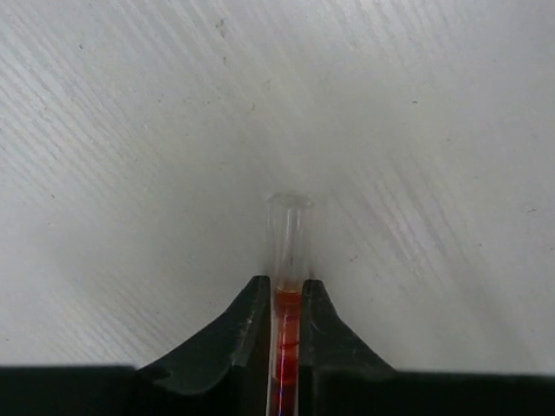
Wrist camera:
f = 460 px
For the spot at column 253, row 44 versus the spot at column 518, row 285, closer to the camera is the spot at column 253, row 44.
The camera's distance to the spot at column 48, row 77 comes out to 5 inches.
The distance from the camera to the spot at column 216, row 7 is 5 inches.
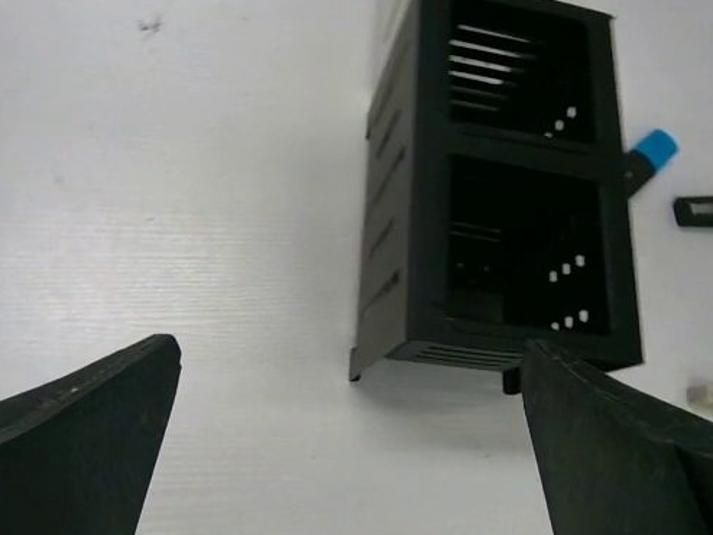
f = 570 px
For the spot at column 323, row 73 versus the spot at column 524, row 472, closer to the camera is the spot at column 524, row 472.
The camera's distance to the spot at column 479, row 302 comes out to 14 inches.
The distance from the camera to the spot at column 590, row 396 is 4 inches.
